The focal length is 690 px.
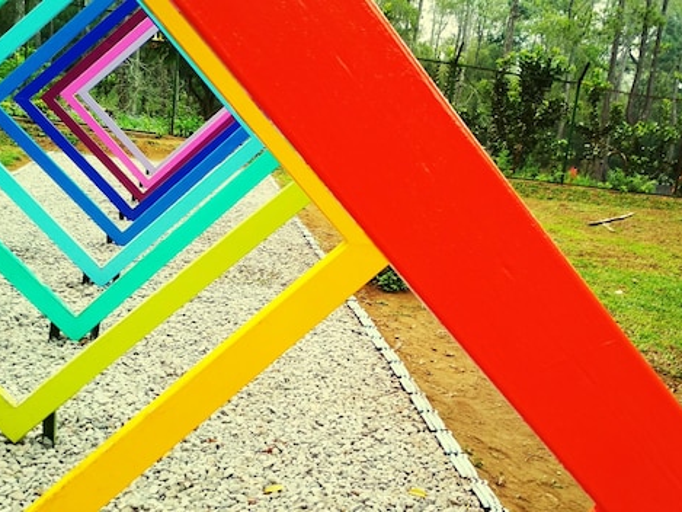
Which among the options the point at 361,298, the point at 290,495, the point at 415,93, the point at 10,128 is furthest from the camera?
the point at 361,298

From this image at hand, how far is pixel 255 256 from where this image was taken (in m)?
5.92

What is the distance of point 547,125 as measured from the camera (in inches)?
569

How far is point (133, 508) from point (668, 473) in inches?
76.9

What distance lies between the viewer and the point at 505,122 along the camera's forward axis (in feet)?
48.3

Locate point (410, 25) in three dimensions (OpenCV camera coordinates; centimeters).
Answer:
(350, -1153, 3459)

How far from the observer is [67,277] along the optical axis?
15.2 feet

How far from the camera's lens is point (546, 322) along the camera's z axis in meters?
0.55

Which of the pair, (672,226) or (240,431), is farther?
(672,226)

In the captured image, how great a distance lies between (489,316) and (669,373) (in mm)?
4085

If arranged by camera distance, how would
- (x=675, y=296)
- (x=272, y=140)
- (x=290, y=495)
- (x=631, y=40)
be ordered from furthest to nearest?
(x=631, y=40), (x=675, y=296), (x=290, y=495), (x=272, y=140)

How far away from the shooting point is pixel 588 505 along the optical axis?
8.95 ft

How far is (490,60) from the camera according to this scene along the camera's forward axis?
45094mm

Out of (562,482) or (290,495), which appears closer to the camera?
(290,495)

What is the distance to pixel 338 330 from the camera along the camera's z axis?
4.20 meters

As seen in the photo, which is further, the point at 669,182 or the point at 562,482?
the point at 669,182

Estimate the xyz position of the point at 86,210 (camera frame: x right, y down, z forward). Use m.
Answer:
(-1.61, -0.29, 4.41)

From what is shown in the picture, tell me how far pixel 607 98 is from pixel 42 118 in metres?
20.5

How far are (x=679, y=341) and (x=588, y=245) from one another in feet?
11.9

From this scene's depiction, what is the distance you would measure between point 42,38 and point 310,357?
29056 millimetres

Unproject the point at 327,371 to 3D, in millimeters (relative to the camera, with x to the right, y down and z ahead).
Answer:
(-66, 585, 3508)

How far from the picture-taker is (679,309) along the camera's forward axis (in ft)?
18.9

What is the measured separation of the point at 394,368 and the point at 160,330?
1.32 meters
